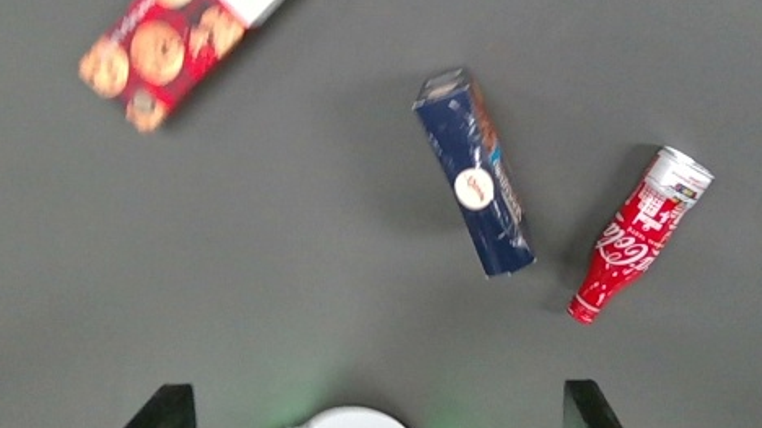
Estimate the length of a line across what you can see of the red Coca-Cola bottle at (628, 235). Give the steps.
Actual span ≈ 4.7 cm
Opposite edges: (610, 221), (657, 256)
Span in the image = √((657 - 610)² + (256 - 221)²) = 59 px
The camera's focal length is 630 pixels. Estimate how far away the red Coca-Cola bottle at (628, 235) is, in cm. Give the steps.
Distance from the camera = focal length · actual span / span in the image = 630 · 4.7 / 59 = 50.2 cm
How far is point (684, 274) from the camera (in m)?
0.57
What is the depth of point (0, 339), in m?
0.63
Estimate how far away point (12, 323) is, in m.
0.62
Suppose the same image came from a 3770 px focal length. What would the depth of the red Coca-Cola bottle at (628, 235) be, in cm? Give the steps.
Distance from the camera = focal length · actual span / span in the image = 3770 · 4.7 / 59 = 300.3 cm
